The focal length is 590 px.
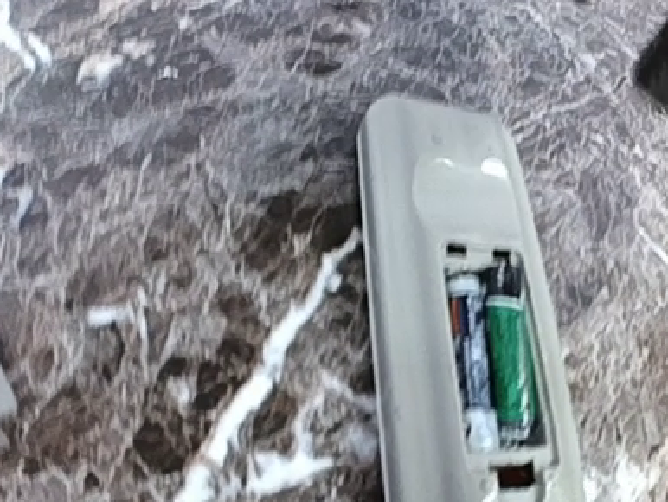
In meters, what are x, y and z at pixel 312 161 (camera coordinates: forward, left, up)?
(0.173, 0.006, 0.026)

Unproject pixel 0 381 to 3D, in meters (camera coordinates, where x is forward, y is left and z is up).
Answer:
(0.113, 0.073, -0.026)

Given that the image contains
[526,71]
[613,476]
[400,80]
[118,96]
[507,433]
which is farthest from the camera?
[526,71]

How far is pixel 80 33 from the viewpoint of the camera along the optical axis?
0.578 feet

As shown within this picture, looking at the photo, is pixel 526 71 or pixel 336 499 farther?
pixel 526 71

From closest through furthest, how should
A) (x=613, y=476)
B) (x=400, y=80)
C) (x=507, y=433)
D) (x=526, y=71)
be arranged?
(x=507, y=433) < (x=613, y=476) < (x=400, y=80) < (x=526, y=71)

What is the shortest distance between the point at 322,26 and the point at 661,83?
0.133 m

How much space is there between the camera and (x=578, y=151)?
0.209 metres

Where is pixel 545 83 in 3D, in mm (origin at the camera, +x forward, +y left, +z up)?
(224, -84, 69)

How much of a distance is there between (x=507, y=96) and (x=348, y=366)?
0.416 feet

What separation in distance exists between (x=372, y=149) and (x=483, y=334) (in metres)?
0.058

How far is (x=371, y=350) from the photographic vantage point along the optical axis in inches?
5.82

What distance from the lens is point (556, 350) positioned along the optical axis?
14.3 centimetres

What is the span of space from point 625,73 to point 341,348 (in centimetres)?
20.2

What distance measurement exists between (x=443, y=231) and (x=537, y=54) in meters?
0.132

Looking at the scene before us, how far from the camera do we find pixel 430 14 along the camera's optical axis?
0.226 metres

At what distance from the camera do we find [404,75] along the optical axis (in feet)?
0.664

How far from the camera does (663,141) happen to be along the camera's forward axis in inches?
9.10

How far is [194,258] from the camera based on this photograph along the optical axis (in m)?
0.148

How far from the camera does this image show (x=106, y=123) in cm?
16.2

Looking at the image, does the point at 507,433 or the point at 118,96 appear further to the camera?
the point at 118,96

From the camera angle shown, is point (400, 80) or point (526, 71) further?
point (526, 71)

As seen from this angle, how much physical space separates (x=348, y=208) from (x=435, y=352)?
0.179ft
